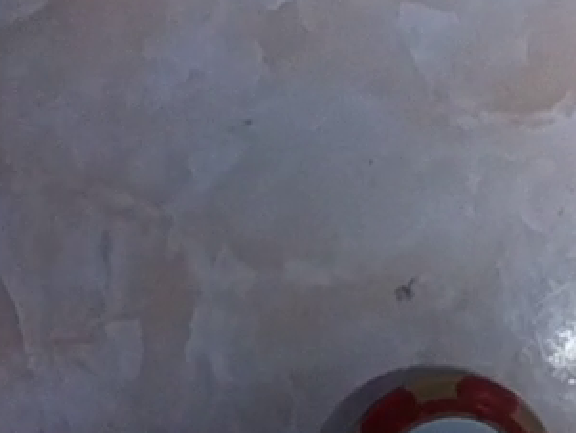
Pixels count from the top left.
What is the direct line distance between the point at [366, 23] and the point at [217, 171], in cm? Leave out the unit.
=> 3.7
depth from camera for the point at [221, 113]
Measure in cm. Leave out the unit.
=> 12.0
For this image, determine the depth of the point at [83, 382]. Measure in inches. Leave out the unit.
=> 4.9
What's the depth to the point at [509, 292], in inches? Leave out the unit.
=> 4.6
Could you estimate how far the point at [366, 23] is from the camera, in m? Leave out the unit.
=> 0.117
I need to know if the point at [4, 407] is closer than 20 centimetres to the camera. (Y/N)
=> Y
